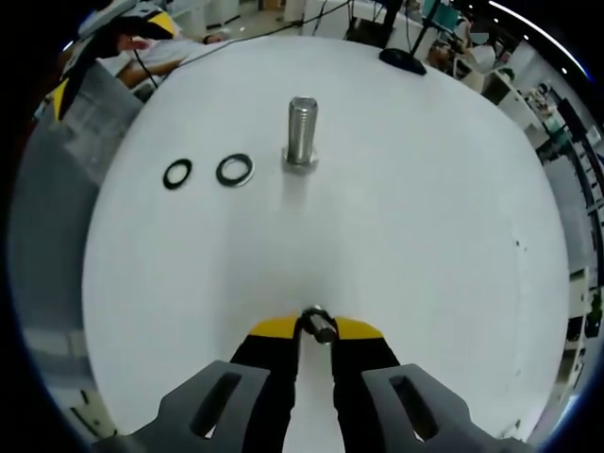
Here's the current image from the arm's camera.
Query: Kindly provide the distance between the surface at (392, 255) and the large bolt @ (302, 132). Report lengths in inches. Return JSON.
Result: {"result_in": 4.5}
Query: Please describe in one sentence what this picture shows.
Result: A gripper with yellow-tipped fingers holds a small metal part above a white tabletop on which an upright bolt and two ring-shaped washers rest, with a cluttered indoor workspace in the background.
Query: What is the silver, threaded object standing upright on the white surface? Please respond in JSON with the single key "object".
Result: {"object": "bolt"}
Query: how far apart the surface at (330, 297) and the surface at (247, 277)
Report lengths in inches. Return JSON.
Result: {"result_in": 2.4}
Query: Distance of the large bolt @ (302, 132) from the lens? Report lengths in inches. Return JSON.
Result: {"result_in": 4.9}
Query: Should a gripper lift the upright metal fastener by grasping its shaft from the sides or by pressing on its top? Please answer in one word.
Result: Sides
